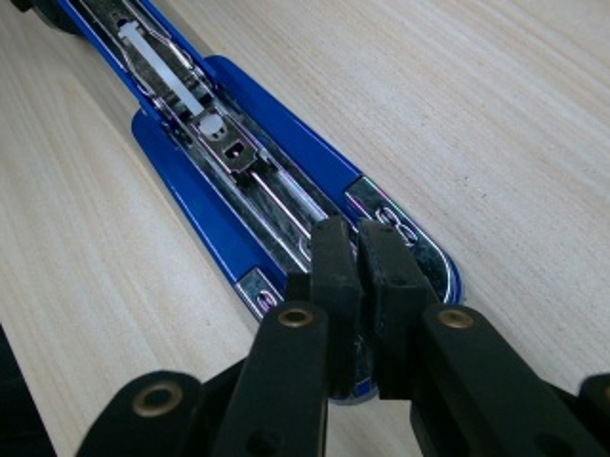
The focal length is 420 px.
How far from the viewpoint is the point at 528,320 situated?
4.78 inches

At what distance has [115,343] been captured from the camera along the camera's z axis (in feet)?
0.474

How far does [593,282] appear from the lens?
12.1cm

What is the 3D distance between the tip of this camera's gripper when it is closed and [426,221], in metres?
0.039

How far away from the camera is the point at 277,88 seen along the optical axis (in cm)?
16.6

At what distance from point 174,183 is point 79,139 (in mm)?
61

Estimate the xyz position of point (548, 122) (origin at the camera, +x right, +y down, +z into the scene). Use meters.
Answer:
(0.084, -0.037, 0.140)

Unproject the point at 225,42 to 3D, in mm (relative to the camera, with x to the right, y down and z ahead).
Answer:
(-34, -80, 179)

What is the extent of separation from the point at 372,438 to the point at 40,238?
0.143m

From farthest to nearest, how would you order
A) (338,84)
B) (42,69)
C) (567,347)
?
(42,69) → (338,84) → (567,347)

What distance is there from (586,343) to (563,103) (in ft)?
0.266

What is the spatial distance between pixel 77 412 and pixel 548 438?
145 mm

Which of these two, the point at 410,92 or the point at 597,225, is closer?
the point at 597,225

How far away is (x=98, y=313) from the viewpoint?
14.9 centimetres

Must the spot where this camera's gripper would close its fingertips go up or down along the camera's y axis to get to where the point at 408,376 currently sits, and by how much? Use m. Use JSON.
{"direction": "down", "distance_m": 0.020}

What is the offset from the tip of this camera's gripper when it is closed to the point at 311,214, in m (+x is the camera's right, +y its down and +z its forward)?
(-0.010, -0.011, 0.017)

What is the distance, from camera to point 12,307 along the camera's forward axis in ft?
0.513

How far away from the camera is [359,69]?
0.162m

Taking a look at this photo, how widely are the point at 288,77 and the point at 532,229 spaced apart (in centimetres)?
10.7

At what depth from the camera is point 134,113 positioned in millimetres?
176

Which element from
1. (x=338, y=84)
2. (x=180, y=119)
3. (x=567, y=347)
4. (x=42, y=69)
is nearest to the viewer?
(x=567, y=347)

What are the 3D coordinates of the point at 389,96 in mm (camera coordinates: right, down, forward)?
(32, -50, 155)

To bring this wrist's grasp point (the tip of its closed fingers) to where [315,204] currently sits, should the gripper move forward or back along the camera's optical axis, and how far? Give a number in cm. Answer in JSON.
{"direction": "forward", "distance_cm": 1.8}

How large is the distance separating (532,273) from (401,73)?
87 millimetres

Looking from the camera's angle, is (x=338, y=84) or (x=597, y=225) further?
(x=338, y=84)

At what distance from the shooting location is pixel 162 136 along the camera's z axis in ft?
0.499

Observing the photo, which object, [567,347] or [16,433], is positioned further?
[16,433]
